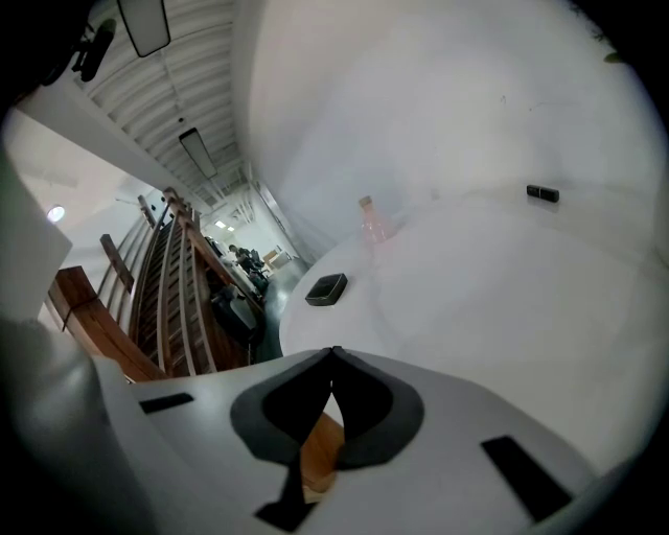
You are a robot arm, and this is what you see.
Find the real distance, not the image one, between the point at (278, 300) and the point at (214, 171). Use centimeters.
Approx. 231.2 centimeters
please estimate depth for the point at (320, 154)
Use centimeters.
Approx. 79.3 centimeters
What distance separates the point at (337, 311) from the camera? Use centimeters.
Approx. 23.5 centimeters
